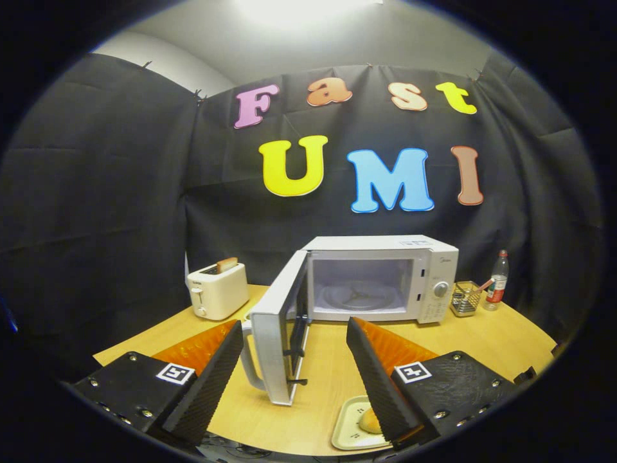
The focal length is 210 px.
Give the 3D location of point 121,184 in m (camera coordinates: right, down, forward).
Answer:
(-0.739, -0.227, 0.566)

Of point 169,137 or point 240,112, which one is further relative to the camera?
point 240,112

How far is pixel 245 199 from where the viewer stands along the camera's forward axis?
88.8cm

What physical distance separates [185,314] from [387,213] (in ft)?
2.80

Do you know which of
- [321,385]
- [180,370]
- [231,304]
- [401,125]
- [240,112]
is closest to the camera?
[180,370]

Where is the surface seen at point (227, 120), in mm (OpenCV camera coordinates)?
(-419, -684, 911)

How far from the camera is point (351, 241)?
1.993 feet

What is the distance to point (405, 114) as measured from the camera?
0.73m

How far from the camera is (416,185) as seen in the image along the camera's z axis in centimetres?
74.8

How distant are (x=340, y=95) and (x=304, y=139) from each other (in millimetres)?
337

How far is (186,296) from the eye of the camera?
0.86 metres

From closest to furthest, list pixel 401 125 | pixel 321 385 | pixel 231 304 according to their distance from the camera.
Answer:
pixel 321 385
pixel 231 304
pixel 401 125

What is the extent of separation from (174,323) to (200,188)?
2.339 ft

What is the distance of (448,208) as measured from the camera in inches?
28.18

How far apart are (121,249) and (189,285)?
1.350ft

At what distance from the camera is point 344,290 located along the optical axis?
648mm

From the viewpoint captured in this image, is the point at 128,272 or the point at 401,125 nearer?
the point at 128,272

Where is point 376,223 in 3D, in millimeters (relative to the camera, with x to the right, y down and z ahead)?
(268, -38, 801)

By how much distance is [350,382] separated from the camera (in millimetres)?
288

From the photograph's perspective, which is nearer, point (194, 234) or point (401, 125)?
point (401, 125)

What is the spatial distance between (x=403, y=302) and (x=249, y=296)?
1.694 feet

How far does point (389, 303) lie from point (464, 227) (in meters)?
0.52

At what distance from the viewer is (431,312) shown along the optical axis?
17.01 inches
